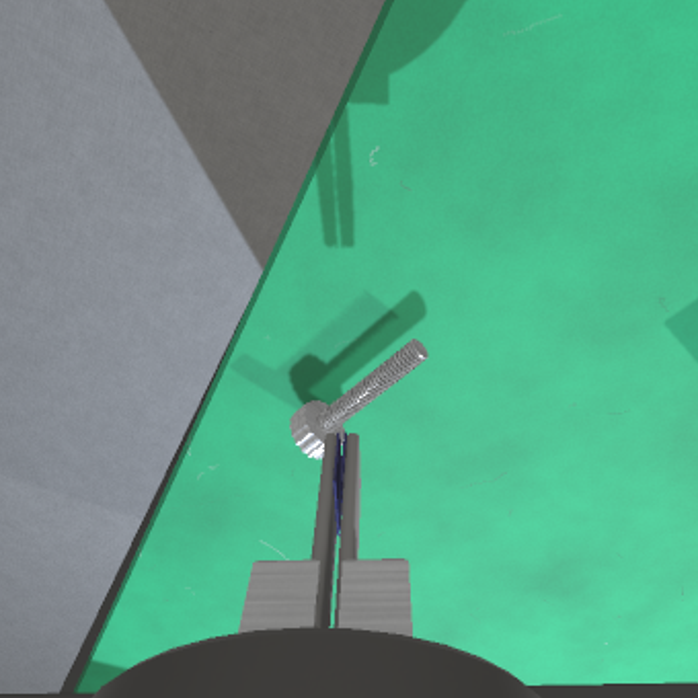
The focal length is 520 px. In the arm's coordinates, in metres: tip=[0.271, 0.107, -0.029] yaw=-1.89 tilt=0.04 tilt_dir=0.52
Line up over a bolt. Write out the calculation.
Bolt: pixel (329, 419)
Spot straight below the gripper: (355, 358)
Offset right in the image ≈ -0.009 m
Offset up in the image ≈ -0.017 m
Image right, in the arm's axes = (cos(yaw), sin(yaw)) = (cos(-1.89), sin(-1.89)) = (-0.314, -0.949)
Image up, in the arm's axes = (-sin(yaw), cos(yaw)) = (0.949, -0.314)
Move = offset right × image right + offset up × image up = -0.009 × (-0.314, -0.949) + (-0.017) × (0.949, -0.314) = (-0.013, 0.014) m
New position = tip + move = (0.271, 0.107) + (-0.013, 0.014) = (0.258, 0.121) m
Length of the move = √((-0.013)² + 0.014²) = 0.019 m
Lined up before the move (within 0.02 m)? 0.019 < 0.02, so yes
